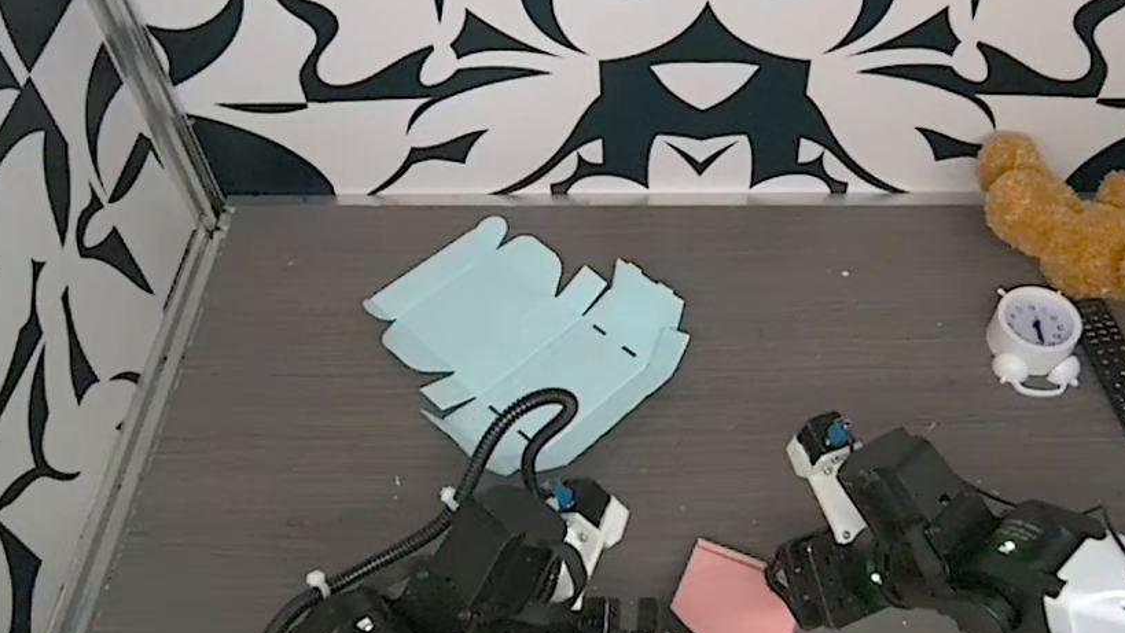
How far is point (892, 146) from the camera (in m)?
1.25
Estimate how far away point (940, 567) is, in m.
0.65
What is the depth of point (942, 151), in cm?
124.0
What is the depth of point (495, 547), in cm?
59.4
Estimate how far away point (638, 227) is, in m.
1.26
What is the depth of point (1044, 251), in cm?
108.1
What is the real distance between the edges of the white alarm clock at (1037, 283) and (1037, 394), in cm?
12.4
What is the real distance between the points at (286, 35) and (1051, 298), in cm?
86.3
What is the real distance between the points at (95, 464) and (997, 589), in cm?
88.9
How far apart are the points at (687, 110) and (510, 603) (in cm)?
71.8
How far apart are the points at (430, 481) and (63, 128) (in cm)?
48.7
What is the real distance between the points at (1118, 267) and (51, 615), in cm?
108.6
